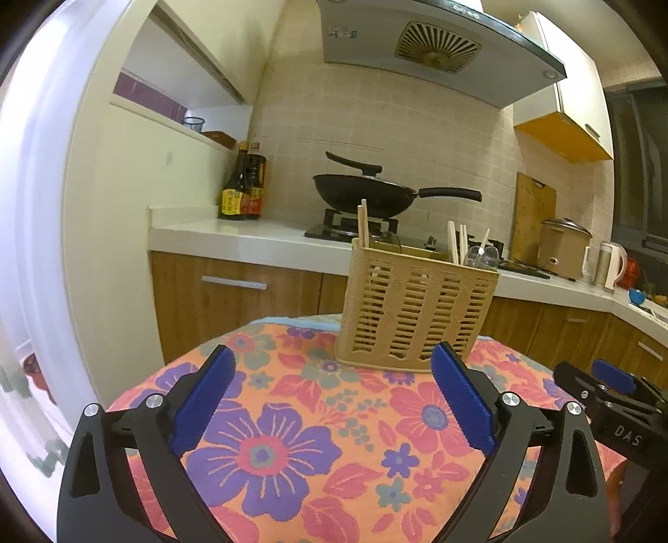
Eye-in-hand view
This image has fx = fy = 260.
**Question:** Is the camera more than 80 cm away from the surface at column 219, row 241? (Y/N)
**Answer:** N.

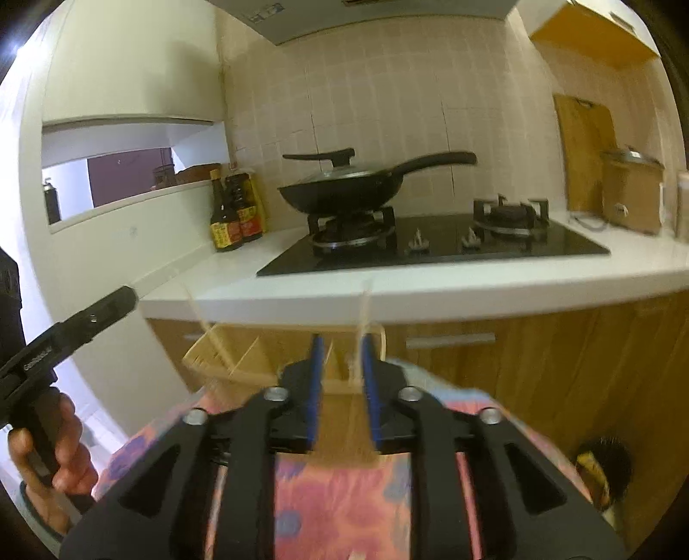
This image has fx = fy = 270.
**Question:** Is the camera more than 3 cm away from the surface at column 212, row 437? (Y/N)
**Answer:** Y.

